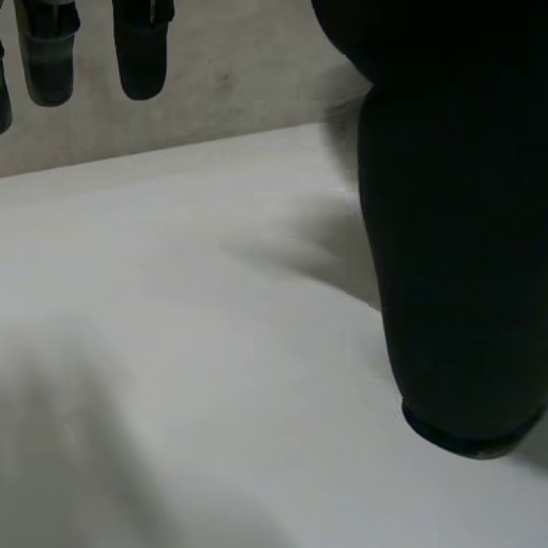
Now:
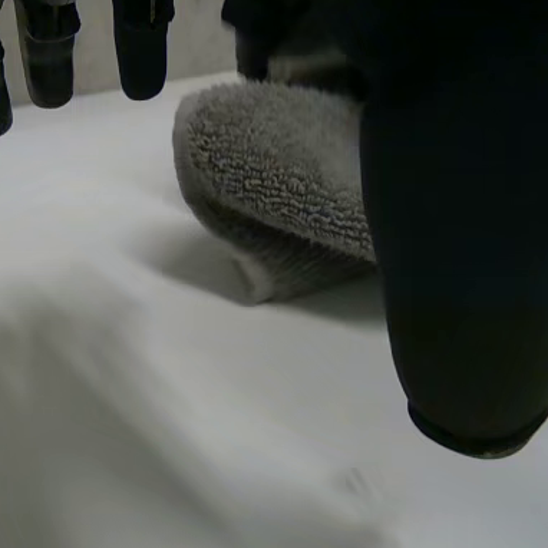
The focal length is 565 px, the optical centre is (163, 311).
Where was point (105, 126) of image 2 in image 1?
[260, 169]
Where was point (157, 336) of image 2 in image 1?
[347, 387]
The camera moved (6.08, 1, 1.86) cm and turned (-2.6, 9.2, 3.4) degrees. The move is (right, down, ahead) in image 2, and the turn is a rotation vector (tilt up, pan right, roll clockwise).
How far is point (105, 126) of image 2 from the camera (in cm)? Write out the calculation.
Match in image 1: (260, 169)
Lens distortion: small
With the camera's turn undone = (260, 169) rotated by (2.6, -9.2, -3.4) degrees = (160, 141)
Shift in x = 160 − 105 = 55 px
Pixels from centre = 160 − 163 = -3 px
Depth = (focal length × move right − pixels from centre × move ahead) ÷ shift = (565 × 6.08 − (-3) × 1.86) ÷ 55 = (3435.2 − (-5.58)) ÷ 55 = 3440.78 ÷ 55 = 62.6 cm
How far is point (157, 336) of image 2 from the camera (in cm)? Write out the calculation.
Match in image 1: (347, 387)
Lens distortion: small
With the camera's turn undone = (347, 387) rotated by (2.6, -9.2, -3.4) degrees = (253, 351)
Shift in x = 253 − 157 = 96 px
Pixels from centre = 253 − 163 = 90 px
Depth = (focal length × move right − pixels from centre × move ahead) ÷ shift = (565 × 6.08 − 90 × 1.86) ÷ 96 = (3435.2 − 167.4) ÷ 96 = 3267.8 ÷ 96 = 34.0 cm
